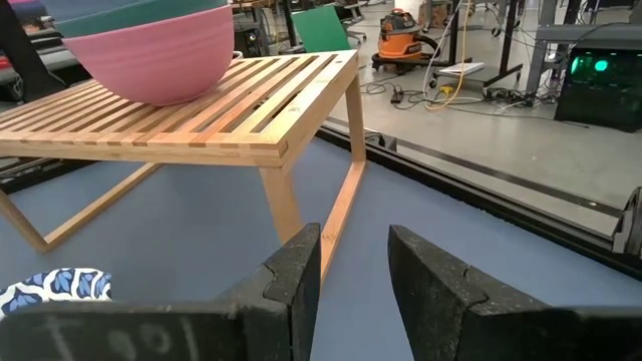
From where the picture was taken, pixel (340,335) is about 27.5 cm away.
Pixel (558,71) is at a depth of 230.0 cm.
Between pixel (240,171) and pixel (594,18), the greater distance from the camera belongs to pixel (594,18).
The camera is separated from pixel (250,115) by 29.2 cm.
As far as I can tell, pixel (435,257) is 7.7 cm from the camera.
As far as I can tell, pixel (311,189) is 47.1 cm from the camera.
The distance from pixel (594,18) to pixel (435,257) is 274.4 cm.
